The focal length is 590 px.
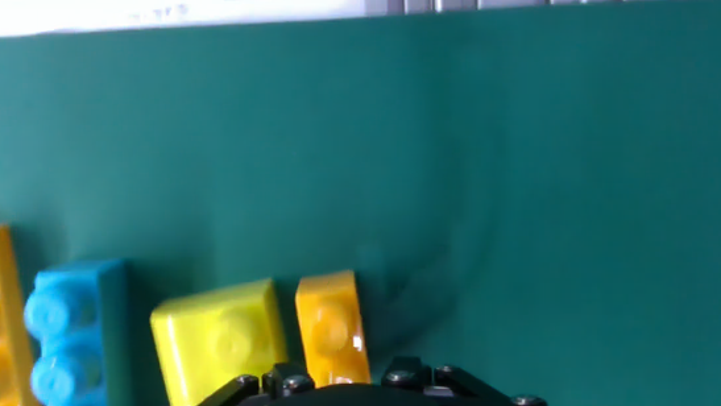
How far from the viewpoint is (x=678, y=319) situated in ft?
1.15

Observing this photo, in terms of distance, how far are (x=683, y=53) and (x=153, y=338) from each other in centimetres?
33.8

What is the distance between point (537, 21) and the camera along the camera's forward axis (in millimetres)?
326

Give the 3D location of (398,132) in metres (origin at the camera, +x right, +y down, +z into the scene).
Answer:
(0.021, -0.039, 0.333)

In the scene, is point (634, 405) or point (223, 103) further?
point (634, 405)

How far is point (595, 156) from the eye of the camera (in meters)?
0.34

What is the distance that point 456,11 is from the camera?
0.33m

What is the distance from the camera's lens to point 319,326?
0.29m

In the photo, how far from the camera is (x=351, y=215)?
339mm

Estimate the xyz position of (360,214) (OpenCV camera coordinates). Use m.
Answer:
(0.000, 0.006, 0.339)

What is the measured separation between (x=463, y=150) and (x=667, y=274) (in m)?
0.14

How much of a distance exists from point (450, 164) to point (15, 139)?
24.2cm

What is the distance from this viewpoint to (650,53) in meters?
0.33

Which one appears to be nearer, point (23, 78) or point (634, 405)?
point (23, 78)

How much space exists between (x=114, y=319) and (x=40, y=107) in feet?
0.41

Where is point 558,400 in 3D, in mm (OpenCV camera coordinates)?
(118, 118, 356)

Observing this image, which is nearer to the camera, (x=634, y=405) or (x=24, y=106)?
(x=24, y=106)

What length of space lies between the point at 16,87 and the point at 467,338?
29.0 cm

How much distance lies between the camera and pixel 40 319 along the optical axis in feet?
0.93

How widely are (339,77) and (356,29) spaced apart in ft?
0.09

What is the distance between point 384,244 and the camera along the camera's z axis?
1.119 ft
